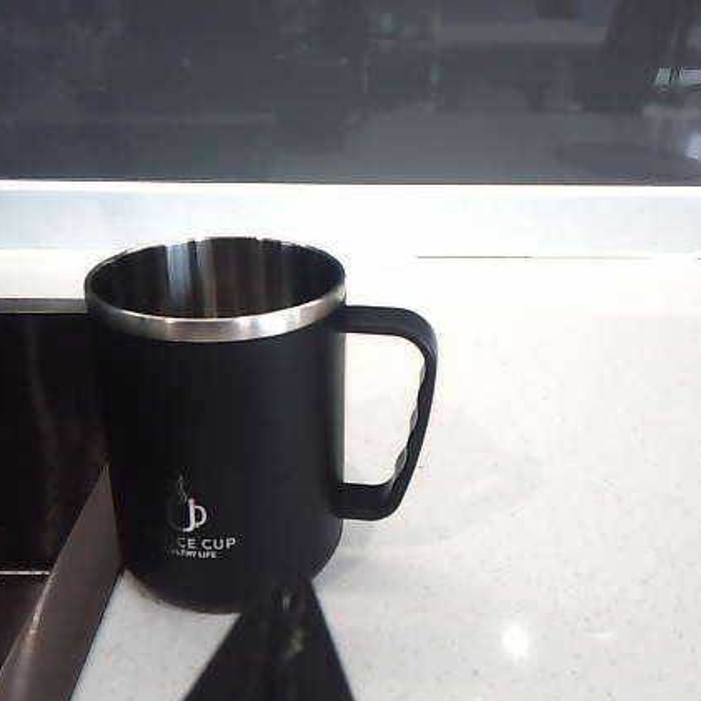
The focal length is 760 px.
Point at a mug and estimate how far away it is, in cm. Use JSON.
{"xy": [220, 422], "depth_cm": 22.4}
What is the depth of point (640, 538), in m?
0.299
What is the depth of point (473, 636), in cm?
25.0
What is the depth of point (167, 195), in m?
0.595
